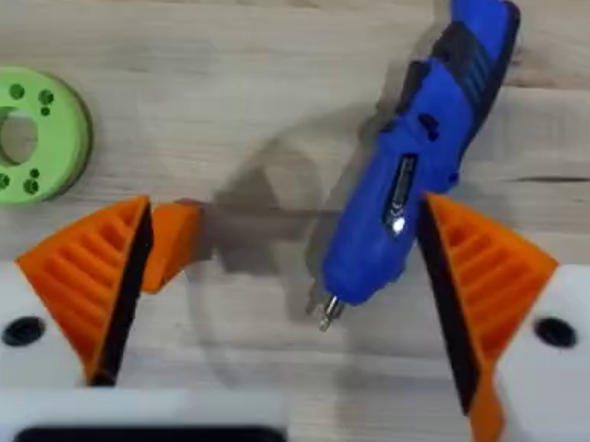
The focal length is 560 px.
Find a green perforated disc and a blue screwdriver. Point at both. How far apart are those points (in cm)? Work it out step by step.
Green perforated disc: at (3, 93), depth: about 34.9 cm
Blue screwdriver: at (453, 82), depth: about 32.1 cm
Difference in the image plane: about 27.3 cm
Depth difference = 34.9 - 32.1 = 2.8 cm
Straight-line distance = sqrt(difference in the image plane^2 + depth difference^2) = sqrt(27.3^2 + 2.8^2) = 27.4 cm
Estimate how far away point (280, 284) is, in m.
0.37
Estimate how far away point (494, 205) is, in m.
0.36
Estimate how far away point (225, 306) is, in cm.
36.8
